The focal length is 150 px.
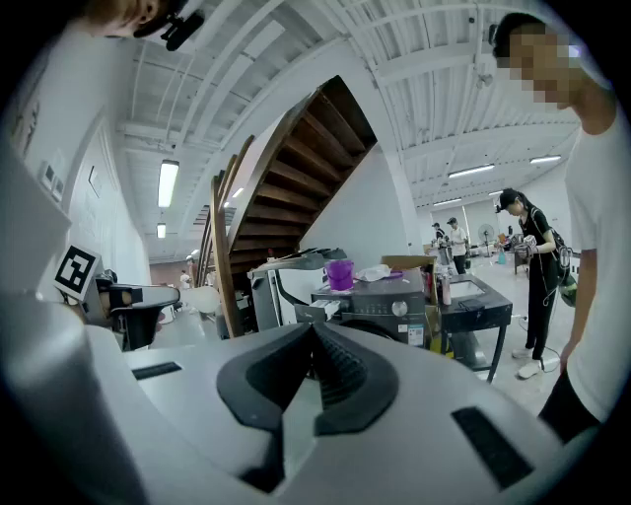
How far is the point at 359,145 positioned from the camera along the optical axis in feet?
5.632

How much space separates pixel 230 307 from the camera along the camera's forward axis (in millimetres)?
1615

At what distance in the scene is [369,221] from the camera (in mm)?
1999

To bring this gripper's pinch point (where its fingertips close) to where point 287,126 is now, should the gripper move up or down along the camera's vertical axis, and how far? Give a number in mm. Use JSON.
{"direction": "up", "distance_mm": 1111}

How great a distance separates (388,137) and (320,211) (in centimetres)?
145.0

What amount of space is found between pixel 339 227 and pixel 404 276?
5.013 feet

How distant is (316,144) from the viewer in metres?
1.418

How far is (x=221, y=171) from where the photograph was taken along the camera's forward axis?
1.640 meters

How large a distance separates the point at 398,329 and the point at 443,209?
17.298 feet

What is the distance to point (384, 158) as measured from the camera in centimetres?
179.2

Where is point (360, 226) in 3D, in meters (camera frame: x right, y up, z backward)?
(0.627, 0.350, -2.068)

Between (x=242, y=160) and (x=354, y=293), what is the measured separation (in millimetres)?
1717

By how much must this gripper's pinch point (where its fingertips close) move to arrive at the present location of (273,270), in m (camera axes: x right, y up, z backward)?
(-0.342, -0.109, -1.062)

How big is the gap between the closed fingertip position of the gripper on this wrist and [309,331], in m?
0.010

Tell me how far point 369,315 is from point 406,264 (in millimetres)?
1034

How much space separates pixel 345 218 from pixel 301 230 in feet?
2.706

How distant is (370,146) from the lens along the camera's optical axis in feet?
5.890

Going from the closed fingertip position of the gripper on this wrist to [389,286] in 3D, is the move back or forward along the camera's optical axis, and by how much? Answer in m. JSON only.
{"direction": "forward", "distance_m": 0.585}

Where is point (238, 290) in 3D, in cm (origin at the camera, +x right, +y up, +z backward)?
(-116.6, -59.1, -201.7)

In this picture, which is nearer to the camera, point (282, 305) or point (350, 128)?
point (282, 305)

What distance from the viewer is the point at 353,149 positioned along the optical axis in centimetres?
180.4

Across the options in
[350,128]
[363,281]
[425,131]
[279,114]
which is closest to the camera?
[363,281]

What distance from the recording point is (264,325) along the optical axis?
1216 mm

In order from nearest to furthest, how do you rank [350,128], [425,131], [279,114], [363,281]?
[363,281] → [279,114] → [350,128] → [425,131]

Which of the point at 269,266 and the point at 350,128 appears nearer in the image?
the point at 269,266

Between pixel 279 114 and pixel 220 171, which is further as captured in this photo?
pixel 220 171

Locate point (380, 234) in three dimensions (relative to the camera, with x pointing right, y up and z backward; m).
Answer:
(0.871, 0.227, -1.941)
